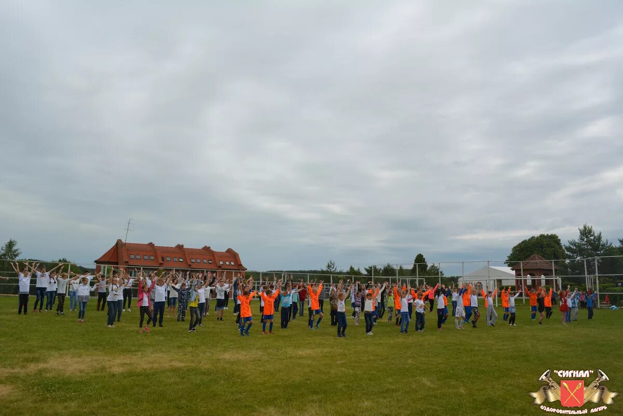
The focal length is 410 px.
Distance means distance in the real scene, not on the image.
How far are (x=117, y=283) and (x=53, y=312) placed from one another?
611 centimetres

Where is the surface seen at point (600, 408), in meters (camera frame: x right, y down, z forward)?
(5.57, 3.85, 7.96)

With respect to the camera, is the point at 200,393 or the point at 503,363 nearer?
the point at 200,393

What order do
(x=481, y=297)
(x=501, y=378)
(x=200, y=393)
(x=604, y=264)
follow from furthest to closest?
(x=481, y=297) > (x=604, y=264) > (x=501, y=378) > (x=200, y=393)

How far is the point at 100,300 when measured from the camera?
22.3m

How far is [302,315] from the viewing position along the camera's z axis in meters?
25.5

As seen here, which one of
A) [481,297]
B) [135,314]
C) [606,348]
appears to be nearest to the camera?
[606,348]

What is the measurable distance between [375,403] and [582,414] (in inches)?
152

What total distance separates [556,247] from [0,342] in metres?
85.6

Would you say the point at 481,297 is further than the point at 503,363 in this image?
Yes

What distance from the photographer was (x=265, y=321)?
55.1ft

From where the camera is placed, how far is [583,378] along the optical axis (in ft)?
33.0

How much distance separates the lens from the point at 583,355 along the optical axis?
12766 millimetres

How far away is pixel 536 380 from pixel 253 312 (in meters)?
18.1

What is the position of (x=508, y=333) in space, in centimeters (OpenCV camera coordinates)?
(863, 549, 1811)

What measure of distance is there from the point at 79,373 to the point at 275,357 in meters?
4.94

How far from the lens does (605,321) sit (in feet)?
76.4

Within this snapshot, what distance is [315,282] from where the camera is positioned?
27.9 meters

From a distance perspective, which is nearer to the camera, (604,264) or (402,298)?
(402,298)

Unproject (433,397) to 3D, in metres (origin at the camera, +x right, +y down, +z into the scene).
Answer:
(2.50, 3.87, 8.48)

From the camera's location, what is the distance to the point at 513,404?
805 cm

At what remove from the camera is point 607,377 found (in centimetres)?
999

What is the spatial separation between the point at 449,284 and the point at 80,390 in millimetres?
40579
